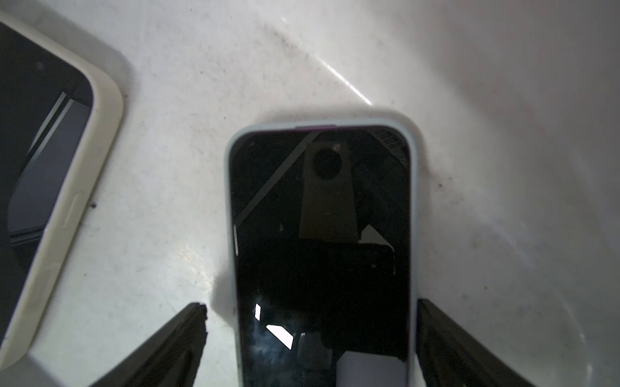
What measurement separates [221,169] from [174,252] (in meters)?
0.043

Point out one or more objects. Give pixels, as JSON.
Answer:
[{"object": "pale blue case", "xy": [322, 234]}, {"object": "cream-cased phone", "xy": [33, 150]}]

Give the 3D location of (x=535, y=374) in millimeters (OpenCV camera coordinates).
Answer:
(100, 76, 95)

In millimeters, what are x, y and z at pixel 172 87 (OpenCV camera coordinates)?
(-57, -40, 92)

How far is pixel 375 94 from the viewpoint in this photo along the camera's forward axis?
0.084 meters

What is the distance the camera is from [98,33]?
0.302ft

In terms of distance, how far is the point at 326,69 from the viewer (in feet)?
0.280

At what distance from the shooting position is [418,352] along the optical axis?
90 millimetres

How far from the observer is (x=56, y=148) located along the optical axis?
0.090 metres

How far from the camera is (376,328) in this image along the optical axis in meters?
0.085

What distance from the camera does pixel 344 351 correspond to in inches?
3.42

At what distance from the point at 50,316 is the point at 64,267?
1.04 inches

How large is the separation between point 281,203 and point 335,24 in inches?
2.57

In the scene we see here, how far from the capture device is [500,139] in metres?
0.082

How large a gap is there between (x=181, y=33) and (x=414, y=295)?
13.5 cm
